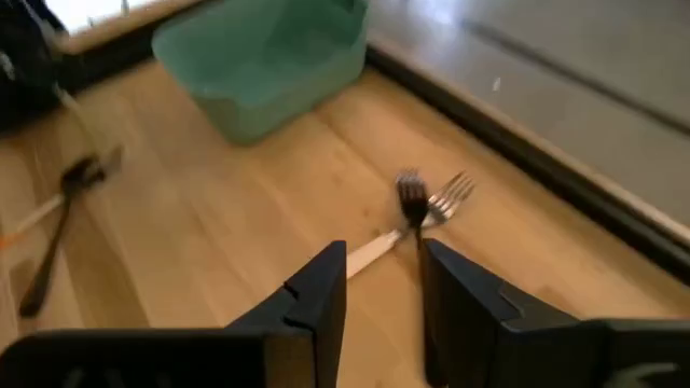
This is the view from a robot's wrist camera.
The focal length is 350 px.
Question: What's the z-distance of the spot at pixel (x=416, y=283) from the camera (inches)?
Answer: 10.4

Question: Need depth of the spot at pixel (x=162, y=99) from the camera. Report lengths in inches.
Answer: 16.7

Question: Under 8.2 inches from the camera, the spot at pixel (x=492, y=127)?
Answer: no

